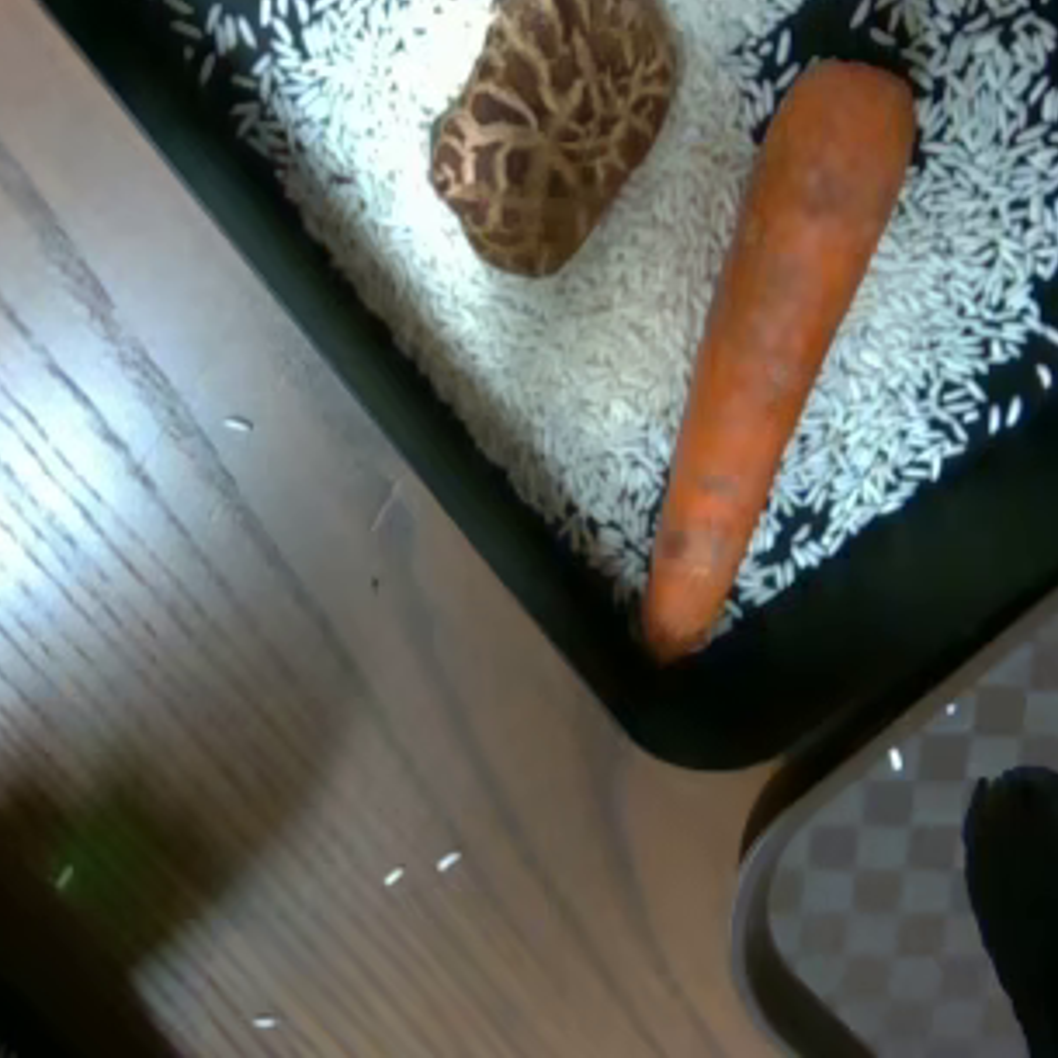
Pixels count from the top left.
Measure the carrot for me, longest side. That's around 135 mm.
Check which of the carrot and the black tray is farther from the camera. It's the black tray.
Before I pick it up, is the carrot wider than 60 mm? no
